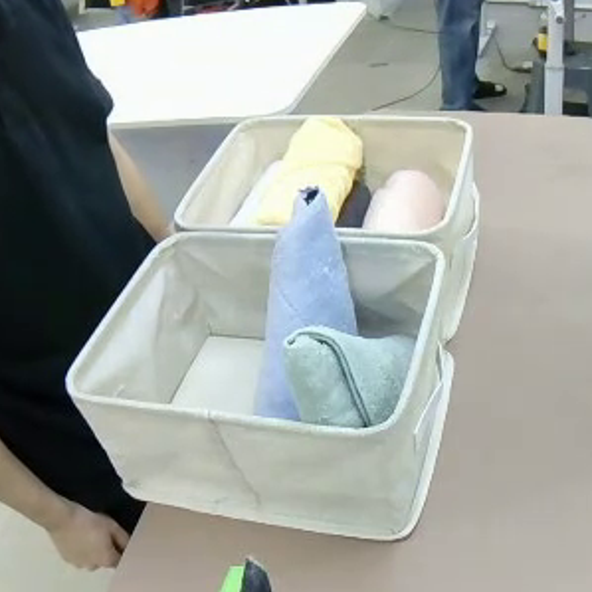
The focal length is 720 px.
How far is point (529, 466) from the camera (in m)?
0.616
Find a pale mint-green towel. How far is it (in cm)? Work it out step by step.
Pixel: (345, 379)
Edges: (339, 427), (350, 334)
Apparent size = sqrt((350 - 339)**2 + (427 - 334)**2) = 94 px
Real size ~ 6.6 cm
Depth = focal length * real size / apparent size = 720 * 6.6 / 94 = 50.6 cm
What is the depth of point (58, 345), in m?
0.696
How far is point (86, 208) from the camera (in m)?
0.697
